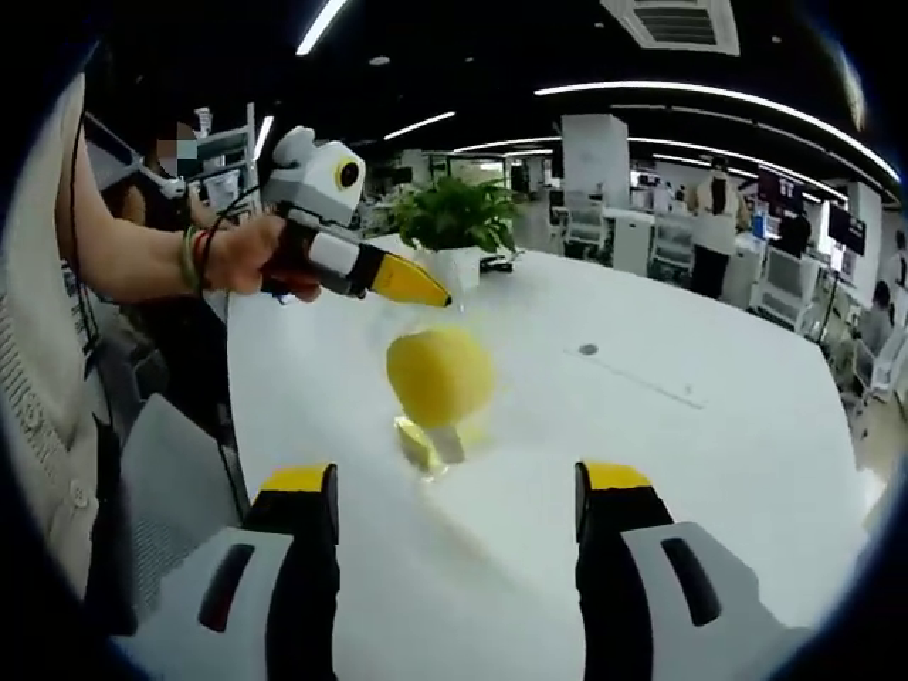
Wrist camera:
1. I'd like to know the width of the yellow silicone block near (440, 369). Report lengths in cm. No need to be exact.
Around 8 centimeters, I'd say.
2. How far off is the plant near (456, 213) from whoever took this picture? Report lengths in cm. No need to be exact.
Depth: 72 centimeters.
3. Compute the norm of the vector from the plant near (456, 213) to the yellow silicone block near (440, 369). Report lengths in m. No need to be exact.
Best guess: 0.61 meters.
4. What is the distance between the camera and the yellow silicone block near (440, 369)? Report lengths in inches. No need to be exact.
Approximately 8 inches.
